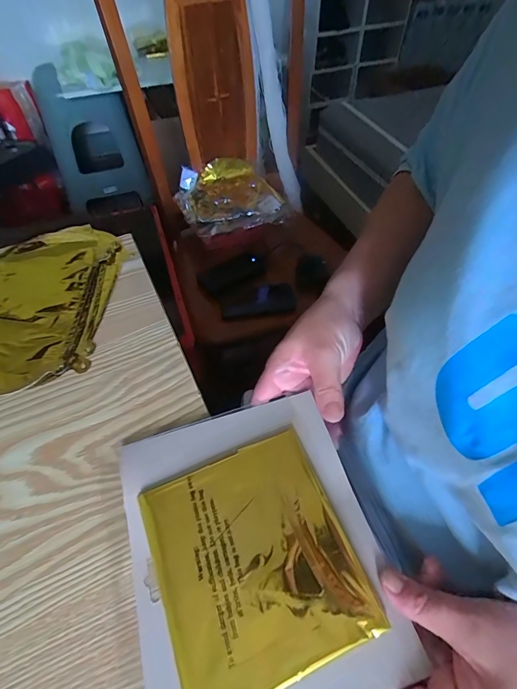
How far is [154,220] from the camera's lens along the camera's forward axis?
937 mm

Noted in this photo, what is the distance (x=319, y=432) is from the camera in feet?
1.008

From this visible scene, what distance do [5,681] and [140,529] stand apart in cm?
10.7

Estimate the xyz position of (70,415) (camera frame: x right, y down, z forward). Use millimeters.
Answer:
(-164, 62, 327)

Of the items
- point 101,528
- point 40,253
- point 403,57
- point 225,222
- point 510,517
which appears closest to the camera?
point 510,517

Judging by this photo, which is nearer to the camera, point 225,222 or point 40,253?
point 40,253

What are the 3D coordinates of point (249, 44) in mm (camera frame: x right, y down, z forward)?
(-22, -756, 947)

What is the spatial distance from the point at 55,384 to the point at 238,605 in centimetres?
24.2

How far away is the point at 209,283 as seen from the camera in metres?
0.856

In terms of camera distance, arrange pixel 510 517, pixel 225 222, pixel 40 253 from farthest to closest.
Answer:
1. pixel 225 222
2. pixel 40 253
3. pixel 510 517

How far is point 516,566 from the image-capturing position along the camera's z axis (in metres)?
0.177

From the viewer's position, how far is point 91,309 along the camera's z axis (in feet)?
1.304

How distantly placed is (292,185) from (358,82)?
1579mm

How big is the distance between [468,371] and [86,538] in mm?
275

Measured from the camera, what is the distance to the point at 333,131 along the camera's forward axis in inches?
69.04

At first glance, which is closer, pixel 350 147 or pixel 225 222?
pixel 225 222

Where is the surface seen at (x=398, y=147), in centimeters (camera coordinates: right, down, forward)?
(73.3, -103.6, 197.6)

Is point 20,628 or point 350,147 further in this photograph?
point 350,147

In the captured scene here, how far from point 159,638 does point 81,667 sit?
48 mm

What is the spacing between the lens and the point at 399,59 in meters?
2.237

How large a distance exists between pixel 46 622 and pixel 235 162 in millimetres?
1037

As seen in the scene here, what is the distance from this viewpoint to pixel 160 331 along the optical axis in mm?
379

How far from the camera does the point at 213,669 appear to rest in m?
0.221
